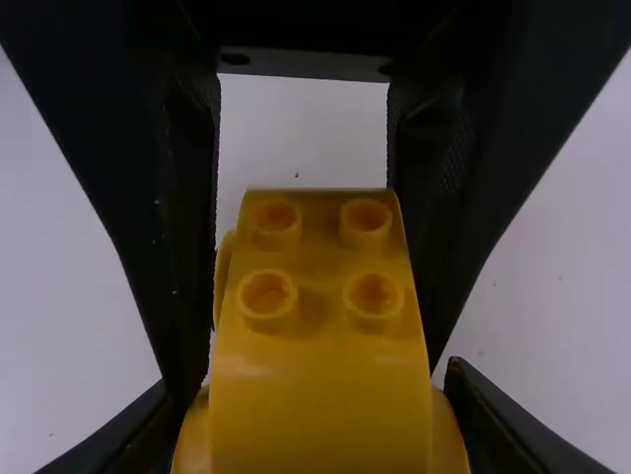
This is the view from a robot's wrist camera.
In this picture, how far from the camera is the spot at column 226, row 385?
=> 60 millimetres.
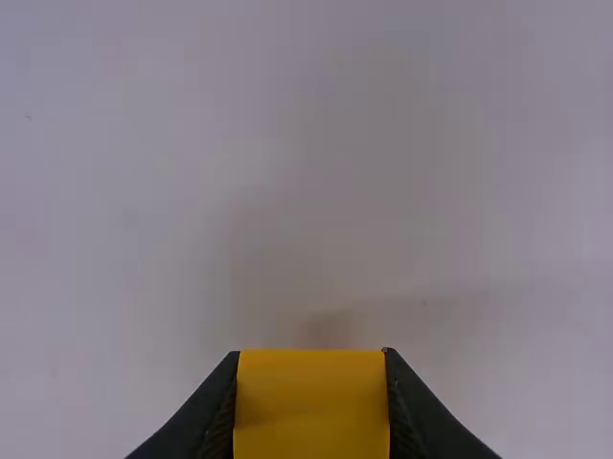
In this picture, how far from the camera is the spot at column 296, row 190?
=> 98 millimetres.
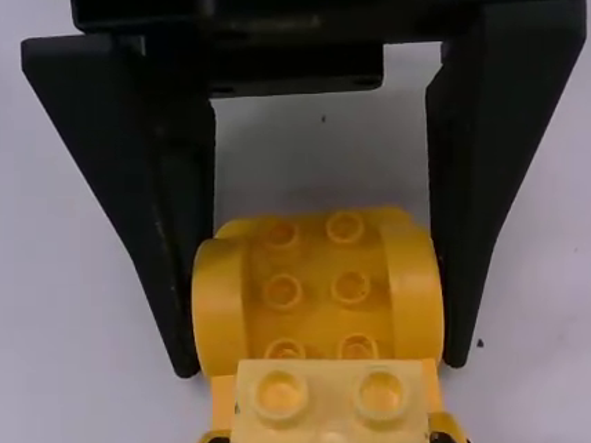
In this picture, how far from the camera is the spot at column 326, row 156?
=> 178 millimetres.
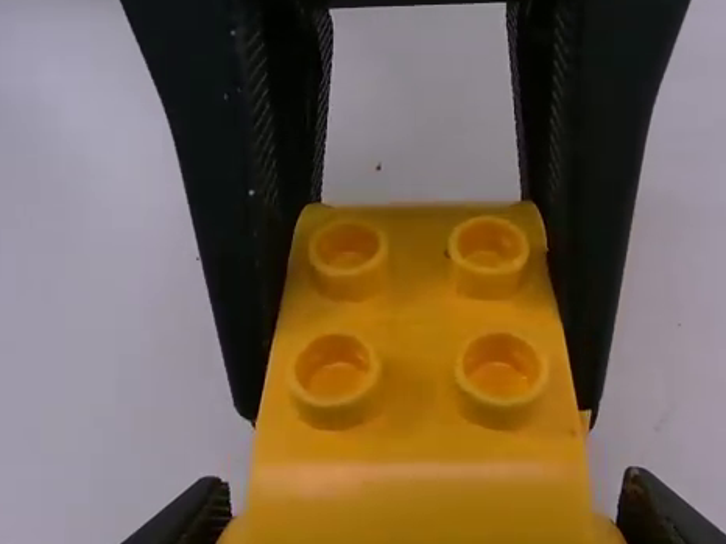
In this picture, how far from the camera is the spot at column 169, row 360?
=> 138 millimetres.
